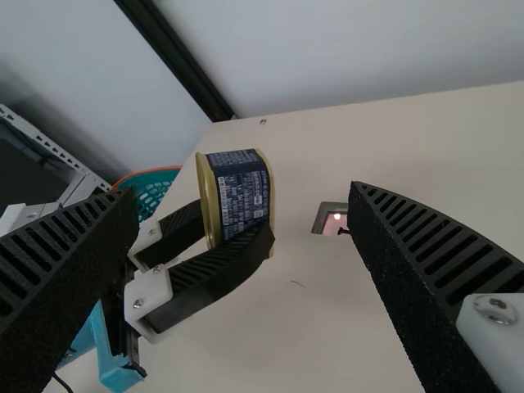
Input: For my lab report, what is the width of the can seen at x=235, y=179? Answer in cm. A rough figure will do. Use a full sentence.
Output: The physical width of the can seen at x=235, y=179 comes out to 5 cm.
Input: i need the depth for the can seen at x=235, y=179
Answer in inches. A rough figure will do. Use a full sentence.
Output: Along the camera's viewing axis, the can seen at x=235, y=179 is 9 in out.
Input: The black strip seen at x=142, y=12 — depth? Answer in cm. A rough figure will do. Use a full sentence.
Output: The black strip seen at x=142, y=12 appears at a camera distance of 57 cm.
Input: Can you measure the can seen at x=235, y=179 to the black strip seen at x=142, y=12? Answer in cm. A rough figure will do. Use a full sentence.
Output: The distance of the can seen at x=235, y=179 from the black strip seen at x=142, y=12 is about 51 cm.
